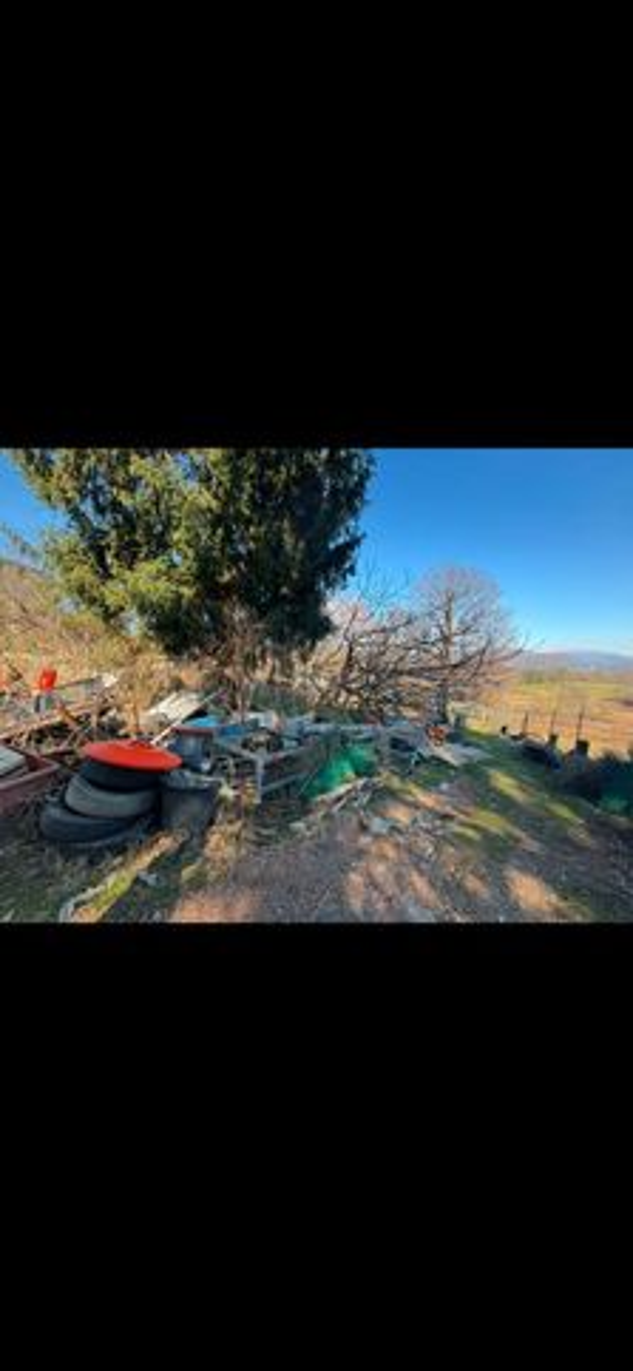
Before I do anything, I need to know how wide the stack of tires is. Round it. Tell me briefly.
Looks like 58 centimetres.
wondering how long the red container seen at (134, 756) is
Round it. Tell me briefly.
62 centimetres, roughly.
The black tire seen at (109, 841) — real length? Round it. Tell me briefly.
58 centimetres, roughly.
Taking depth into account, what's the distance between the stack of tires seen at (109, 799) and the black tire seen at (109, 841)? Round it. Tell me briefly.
26 centimetres or so.
